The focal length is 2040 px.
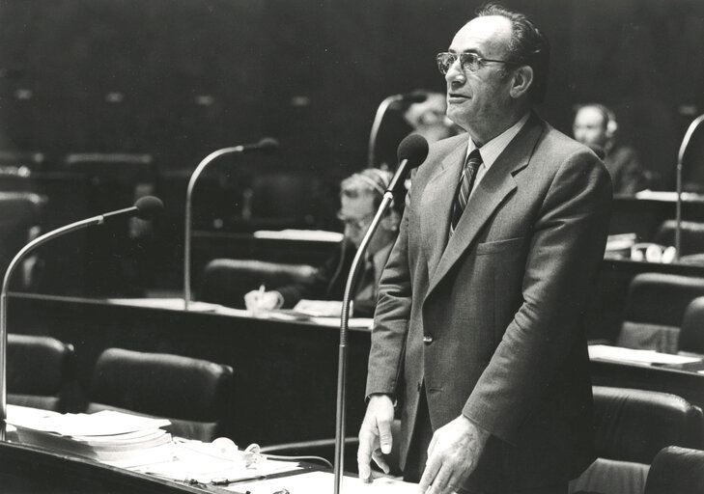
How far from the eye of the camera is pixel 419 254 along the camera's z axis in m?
3.91

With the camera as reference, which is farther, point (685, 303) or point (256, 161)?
point (256, 161)

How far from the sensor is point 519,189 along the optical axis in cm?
363

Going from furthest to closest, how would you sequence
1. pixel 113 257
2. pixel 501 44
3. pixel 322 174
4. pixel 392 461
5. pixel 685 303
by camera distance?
pixel 322 174 → pixel 113 257 → pixel 685 303 → pixel 392 461 → pixel 501 44

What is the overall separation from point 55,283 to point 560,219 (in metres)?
7.51

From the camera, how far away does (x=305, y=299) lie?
910 cm

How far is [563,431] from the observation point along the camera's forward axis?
12.0 ft

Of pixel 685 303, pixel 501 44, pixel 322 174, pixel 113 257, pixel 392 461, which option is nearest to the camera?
pixel 501 44

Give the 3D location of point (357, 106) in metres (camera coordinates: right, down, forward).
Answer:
(0.05, -1.19, 17.25)

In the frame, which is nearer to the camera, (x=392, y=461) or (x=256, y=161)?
(x=392, y=461)

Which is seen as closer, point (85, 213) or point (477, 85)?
point (477, 85)

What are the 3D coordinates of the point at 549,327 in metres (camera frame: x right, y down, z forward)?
(0.34, 0.14, 3.46)

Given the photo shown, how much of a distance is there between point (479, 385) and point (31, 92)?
14973 mm

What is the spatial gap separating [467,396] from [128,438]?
3.69 ft

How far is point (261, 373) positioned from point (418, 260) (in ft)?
10.3

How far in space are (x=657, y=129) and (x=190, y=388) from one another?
10924 mm

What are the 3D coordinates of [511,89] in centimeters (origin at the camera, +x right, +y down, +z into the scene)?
(29, -29, 375)

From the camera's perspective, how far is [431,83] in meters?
16.7

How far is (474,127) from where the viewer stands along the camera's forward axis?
380cm

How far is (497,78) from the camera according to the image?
3713mm

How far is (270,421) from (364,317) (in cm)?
118

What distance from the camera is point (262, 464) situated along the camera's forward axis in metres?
4.47

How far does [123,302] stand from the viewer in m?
7.76
